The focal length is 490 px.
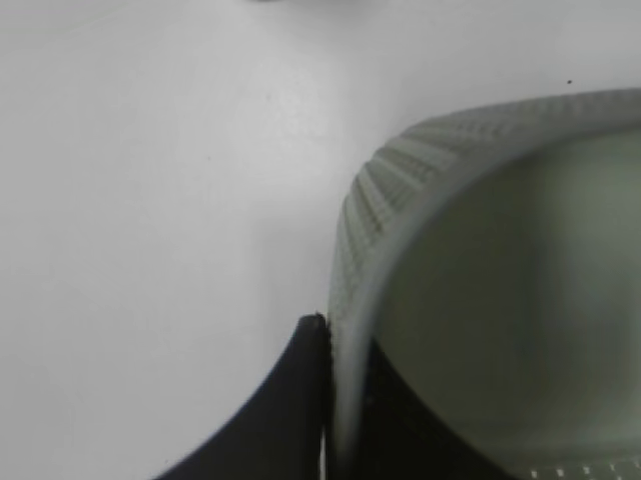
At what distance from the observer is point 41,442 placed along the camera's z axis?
0.249 metres

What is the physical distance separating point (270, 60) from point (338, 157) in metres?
0.048

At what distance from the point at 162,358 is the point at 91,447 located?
0.209 ft

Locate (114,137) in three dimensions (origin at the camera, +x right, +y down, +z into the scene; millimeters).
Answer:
(-87, -36, 209)

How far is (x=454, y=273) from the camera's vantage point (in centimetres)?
17.1

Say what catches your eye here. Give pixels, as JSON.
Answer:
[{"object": "basket wall", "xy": [353, 301]}]

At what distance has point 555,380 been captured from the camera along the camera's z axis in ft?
0.609

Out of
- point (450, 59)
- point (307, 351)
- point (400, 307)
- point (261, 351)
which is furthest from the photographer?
point (261, 351)

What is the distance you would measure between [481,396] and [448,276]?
0.047m

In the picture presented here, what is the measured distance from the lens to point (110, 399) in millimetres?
242

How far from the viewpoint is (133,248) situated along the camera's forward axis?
222 mm

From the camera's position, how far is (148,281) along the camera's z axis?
22.6 centimetres

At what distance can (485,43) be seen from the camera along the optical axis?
7.72 inches

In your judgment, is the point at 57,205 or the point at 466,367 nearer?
the point at 466,367

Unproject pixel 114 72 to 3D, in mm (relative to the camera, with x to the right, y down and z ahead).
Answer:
(-84, -62, 203)

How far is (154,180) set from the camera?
0.701 feet

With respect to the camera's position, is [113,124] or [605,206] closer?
[605,206]

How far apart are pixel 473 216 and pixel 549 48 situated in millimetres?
81
